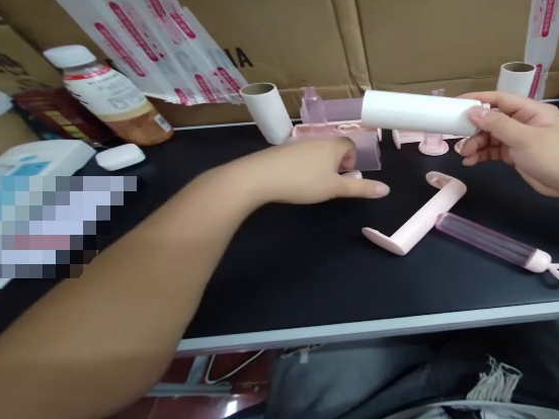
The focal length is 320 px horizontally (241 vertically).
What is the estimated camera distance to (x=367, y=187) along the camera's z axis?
0.288 m

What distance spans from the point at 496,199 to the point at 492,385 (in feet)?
0.958

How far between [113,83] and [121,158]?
12.4 cm

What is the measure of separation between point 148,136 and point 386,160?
0.338 m

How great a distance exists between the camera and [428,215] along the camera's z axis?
27.6 centimetres

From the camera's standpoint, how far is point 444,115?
0.227 m

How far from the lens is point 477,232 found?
0.255m

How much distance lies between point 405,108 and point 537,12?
0.966 ft

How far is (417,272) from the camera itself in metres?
0.284

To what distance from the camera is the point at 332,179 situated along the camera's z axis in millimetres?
269

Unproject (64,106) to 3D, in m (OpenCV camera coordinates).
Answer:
(-0.272, -0.189, 0.542)

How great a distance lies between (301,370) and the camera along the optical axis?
18.65 inches

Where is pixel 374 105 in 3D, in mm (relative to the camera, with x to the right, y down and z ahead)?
(73, -113, 247)

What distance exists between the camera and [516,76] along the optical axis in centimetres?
30.4

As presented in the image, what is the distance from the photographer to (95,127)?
0.562m

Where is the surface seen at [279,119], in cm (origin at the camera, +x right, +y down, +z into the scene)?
(-0.1, -15.3, 42.6)
